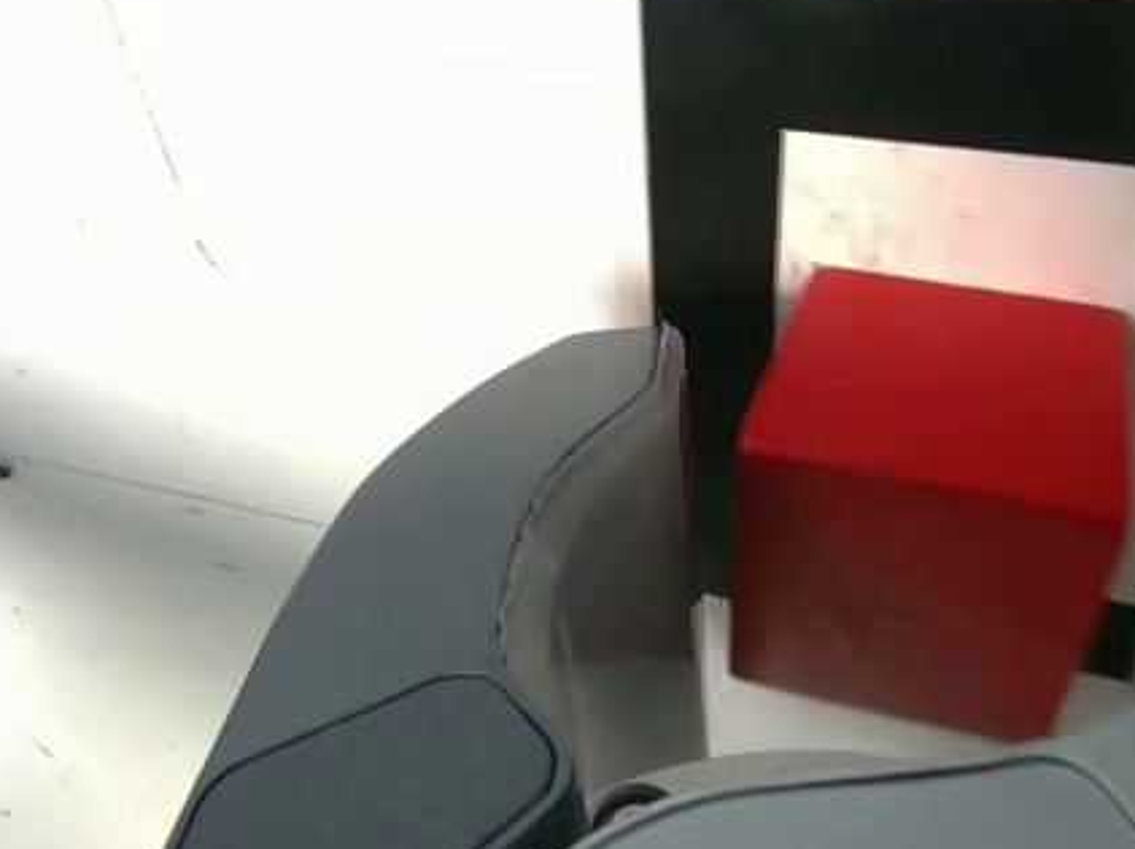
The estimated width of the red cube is 39 mm.
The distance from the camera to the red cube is 108 mm.
